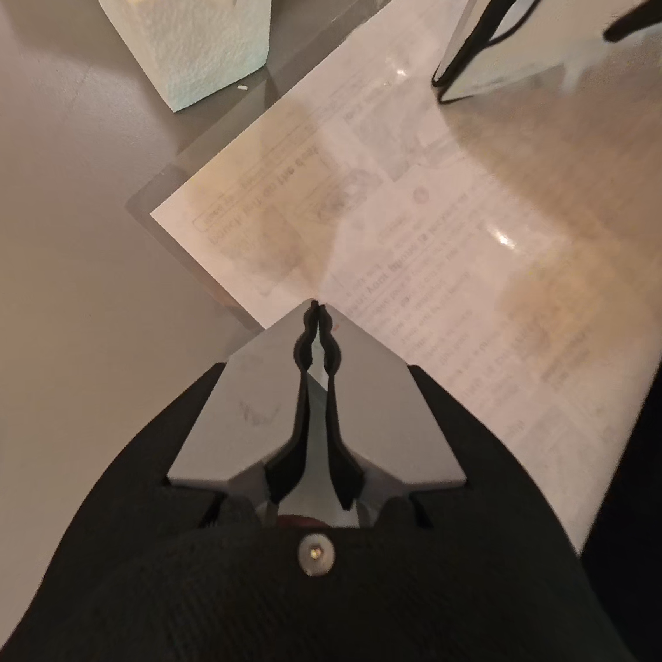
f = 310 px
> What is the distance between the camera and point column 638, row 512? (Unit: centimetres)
About 16.7 cm.
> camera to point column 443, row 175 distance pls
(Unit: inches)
About 6.5 in.
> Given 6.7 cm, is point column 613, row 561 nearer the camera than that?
No.
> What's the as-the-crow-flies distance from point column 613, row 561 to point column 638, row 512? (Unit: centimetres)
About 2.9 cm.
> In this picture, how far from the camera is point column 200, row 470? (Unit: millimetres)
About 65 mm.
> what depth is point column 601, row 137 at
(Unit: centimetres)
About 18.1 cm.
